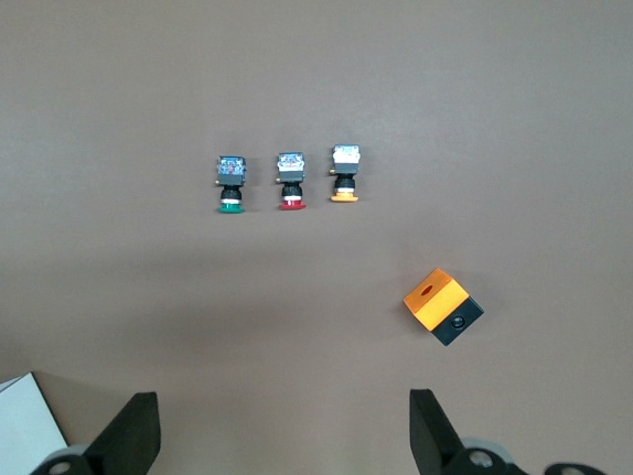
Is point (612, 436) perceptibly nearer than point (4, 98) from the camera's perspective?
No

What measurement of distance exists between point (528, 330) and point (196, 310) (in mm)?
508

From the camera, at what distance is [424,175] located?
0.619 meters

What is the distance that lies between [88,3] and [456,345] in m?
0.722

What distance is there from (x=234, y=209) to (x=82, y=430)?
43.8 cm

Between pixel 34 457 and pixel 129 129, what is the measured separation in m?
0.488

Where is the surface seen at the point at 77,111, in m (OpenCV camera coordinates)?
(-0.340, -0.179, 0.601)

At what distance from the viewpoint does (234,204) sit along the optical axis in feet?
1.944

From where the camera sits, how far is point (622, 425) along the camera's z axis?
0.676 m

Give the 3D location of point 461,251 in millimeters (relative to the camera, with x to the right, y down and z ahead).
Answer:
(215, 21, 635)

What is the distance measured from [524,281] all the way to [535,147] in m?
0.198

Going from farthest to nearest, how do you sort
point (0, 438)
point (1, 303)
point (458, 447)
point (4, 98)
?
point (1, 303) → point (4, 98) → point (0, 438) → point (458, 447)

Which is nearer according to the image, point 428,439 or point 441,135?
point 428,439

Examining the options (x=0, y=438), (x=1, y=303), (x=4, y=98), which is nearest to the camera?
(x=0, y=438)

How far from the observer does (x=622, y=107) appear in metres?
0.607

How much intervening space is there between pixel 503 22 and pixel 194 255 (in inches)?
21.51

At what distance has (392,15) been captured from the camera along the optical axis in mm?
587

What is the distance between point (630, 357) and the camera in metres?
0.660

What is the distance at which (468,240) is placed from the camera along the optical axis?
63.2cm

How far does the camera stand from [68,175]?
0.614 m

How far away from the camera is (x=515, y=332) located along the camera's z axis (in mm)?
653

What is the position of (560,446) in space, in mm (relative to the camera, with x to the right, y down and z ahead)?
(394, 338, 681)

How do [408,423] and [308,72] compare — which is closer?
[308,72]
